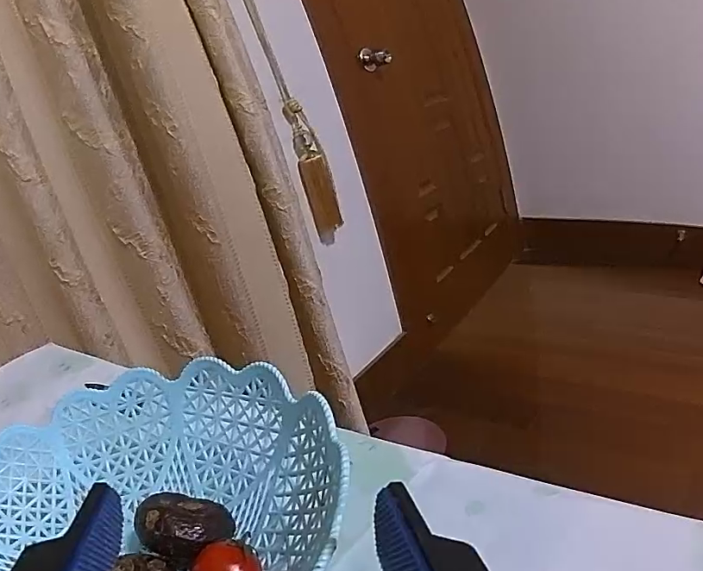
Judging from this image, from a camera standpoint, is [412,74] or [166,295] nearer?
[166,295]

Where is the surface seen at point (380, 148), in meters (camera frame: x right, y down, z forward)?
(0.097, -0.406, 1.548)

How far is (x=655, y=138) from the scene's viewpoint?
6.030 feet

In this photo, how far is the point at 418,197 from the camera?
170.7 cm

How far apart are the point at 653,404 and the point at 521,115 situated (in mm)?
1356

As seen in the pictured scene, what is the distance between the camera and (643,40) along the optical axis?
5.532ft

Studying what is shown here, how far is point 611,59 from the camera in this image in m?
1.811

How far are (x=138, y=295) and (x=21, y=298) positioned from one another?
0.202 metres

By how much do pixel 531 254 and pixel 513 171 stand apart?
1.277 ft

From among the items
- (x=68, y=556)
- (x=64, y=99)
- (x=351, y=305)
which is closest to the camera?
(x=68, y=556)

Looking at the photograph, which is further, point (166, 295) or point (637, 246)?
point (637, 246)

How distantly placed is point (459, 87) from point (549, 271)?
2.807 feet

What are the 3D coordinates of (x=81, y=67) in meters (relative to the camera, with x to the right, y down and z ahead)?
(-0.404, -0.363, 0.715)

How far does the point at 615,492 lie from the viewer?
3.521 feet

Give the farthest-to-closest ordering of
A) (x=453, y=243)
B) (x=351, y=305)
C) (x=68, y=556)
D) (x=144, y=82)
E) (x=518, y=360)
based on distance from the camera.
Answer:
(x=453, y=243) > (x=518, y=360) > (x=351, y=305) > (x=144, y=82) > (x=68, y=556)

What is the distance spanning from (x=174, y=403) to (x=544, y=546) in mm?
190

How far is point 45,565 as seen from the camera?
0.237 feet

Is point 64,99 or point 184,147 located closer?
point 64,99

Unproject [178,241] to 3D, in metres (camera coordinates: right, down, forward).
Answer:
(-0.302, -0.083, 0.907)

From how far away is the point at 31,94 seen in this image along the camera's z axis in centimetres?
68.9

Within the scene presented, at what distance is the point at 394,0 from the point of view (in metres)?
1.632

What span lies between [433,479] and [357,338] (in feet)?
4.077

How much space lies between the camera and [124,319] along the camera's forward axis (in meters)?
0.839
